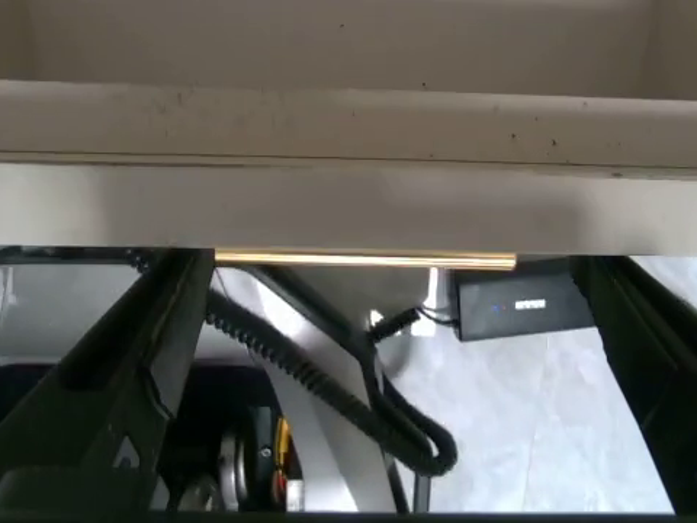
Prompt: how far between the spot at pixel (527, 331) and the spot at pixel (256, 449)
[centimetres] Leave out the unit.
Response: 41.0

Prompt: Guess how far the spot at pixel (594, 23) is from the lens. [centimetres] Leave out the unit.
Response: 25.7

Prompt: distance from camera to the spot at pixel (482, 385) (centimetres)? Leave out the unit.
Response: 74.4

Prompt: How far is the spot at pixel (527, 331) beyond the spot at pixel (256, 449) as seen from the camera (centimetres)? Leave out the unit.
Response: 18.1

Prompt: Which is closer: the spot at pixel (598, 26), the spot at pixel (312, 485)?
Response: spot at pixel (598, 26)

Prompt: In this image, is the spot at pixel (459, 365) over 110 centimeters away from the camera? Return a boolean.
Response: False

Prompt: Please give distance of the spot at pixel (459, 365) from the spot at pixel (482, 385). [centimetres] Leave out the unit.
Response: 5.4

